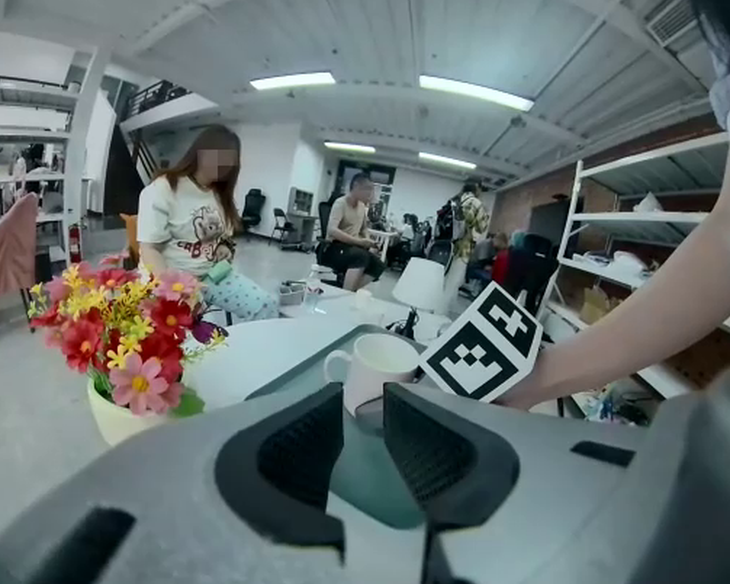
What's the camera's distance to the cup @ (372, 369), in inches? The depth is 9.2 in.
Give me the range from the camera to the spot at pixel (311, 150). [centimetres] The spot at pixel (311, 150) sits about 449.0 cm away.
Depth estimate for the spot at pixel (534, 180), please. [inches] Maybe 133.0 in.
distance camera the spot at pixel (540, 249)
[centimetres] 166.0 cm.
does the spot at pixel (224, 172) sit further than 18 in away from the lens yes
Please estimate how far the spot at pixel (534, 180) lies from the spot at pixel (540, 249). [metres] Just about 3.049 m.
